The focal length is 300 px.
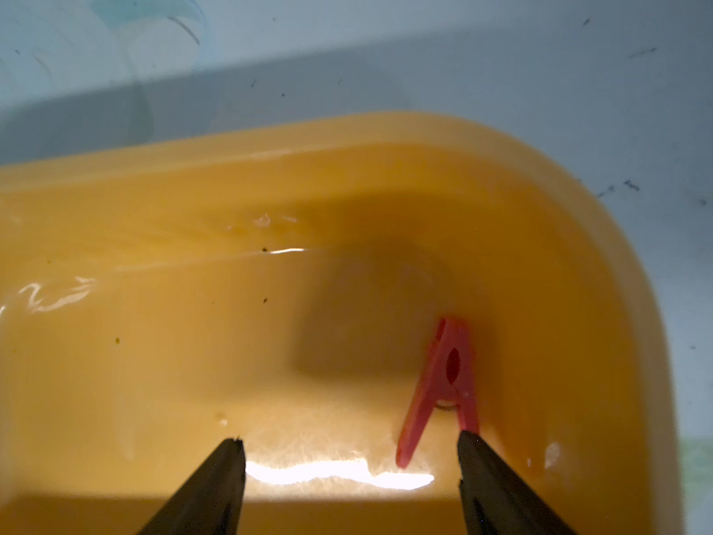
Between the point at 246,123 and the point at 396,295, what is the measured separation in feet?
0.312

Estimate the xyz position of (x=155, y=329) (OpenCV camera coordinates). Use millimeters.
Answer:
(-88, 25, 126)

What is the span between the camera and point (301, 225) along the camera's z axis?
0.120 meters

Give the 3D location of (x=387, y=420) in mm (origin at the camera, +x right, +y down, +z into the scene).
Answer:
(12, 58, 121)

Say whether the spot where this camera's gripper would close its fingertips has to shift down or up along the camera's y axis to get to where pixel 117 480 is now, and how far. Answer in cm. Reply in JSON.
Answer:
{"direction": "down", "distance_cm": 3.5}

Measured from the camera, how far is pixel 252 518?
0.124 m

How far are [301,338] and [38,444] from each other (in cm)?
13.0

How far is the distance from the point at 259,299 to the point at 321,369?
0.038 m

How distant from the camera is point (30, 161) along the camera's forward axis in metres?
0.139

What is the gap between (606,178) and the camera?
0.121m

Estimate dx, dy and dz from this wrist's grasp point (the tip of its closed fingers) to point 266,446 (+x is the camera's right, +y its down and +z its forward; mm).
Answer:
(-35, 18, 31)

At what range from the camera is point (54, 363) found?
0.419 feet

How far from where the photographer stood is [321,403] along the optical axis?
12.4 centimetres

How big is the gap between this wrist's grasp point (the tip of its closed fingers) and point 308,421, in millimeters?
35

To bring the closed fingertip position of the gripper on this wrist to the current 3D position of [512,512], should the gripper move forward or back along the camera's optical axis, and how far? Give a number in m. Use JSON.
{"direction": "back", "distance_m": 0.032}

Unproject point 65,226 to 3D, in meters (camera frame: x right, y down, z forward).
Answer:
(-0.112, -0.015, 0.111)

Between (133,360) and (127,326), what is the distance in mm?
15

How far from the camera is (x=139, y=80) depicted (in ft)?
0.443

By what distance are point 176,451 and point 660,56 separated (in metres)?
0.243

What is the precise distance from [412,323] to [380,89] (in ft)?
0.297

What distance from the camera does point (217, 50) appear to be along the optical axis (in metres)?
0.133

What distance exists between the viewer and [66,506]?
12.5cm
